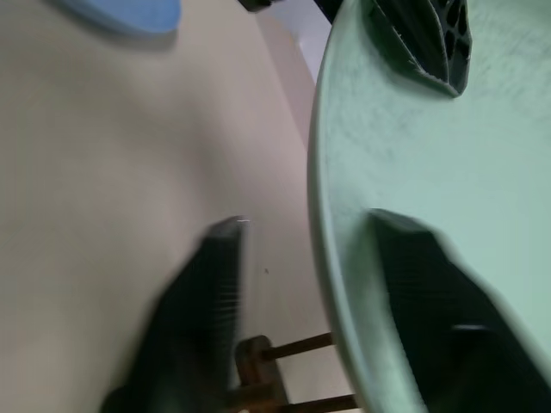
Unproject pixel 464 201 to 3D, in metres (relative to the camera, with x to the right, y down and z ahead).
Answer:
(0.073, -0.002, 0.127)

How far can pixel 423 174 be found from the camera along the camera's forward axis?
121 mm

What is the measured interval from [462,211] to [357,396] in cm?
8.6

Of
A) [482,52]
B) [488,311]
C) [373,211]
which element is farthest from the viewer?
[482,52]

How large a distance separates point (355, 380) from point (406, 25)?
0.355 feet

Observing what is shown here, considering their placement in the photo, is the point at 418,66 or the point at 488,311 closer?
the point at 488,311

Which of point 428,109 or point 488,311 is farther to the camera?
point 428,109

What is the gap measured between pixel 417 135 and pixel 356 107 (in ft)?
0.10

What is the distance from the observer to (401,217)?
9.4cm

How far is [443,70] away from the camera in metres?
0.12

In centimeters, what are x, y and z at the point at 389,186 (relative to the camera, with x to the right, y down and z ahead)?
(3.9, -0.6, 11.1)

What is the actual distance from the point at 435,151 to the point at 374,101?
1.33 inches

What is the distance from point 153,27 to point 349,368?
309 millimetres

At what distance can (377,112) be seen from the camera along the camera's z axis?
11.1 cm

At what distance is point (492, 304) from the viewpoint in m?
0.07

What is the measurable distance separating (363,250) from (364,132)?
3.8 cm

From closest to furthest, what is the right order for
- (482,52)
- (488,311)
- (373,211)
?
(488,311)
(373,211)
(482,52)

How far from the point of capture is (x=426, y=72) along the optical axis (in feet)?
0.39

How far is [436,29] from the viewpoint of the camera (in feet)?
0.36

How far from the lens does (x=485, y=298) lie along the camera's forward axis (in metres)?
0.07

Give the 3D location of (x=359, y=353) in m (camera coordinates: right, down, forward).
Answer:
(0.018, 0.031, 0.070)

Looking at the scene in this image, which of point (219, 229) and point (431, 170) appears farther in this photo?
point (431, 170)

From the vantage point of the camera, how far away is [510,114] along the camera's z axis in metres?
0.15
